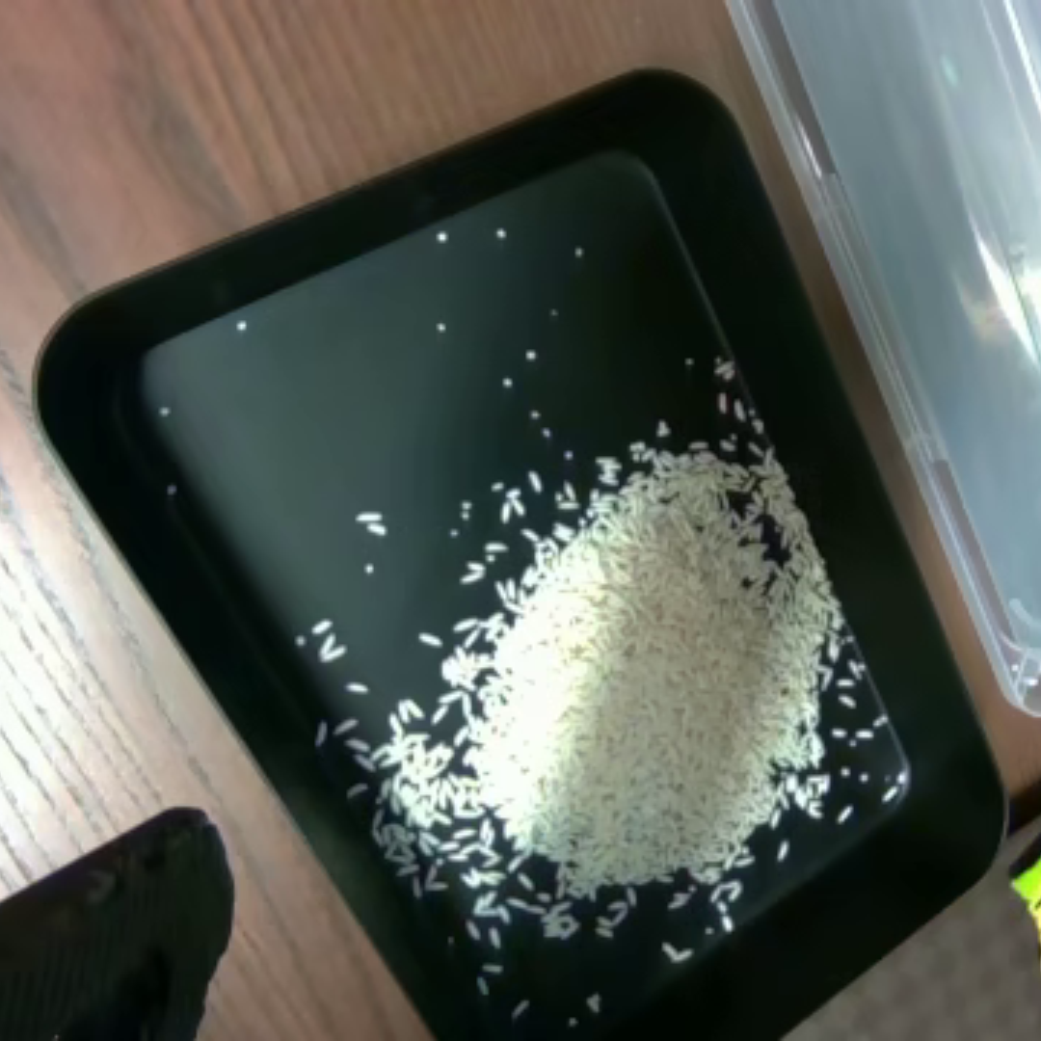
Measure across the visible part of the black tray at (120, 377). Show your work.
Actual span ~ 20.9 cm
Edge pixels: (247, 745), (880, 483)
Span in pixels = sqrt((880 - 247)**2 + (745 - 483)**2) = 685 px
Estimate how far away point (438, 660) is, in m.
0.275
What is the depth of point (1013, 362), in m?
0.278
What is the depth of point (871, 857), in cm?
33.5
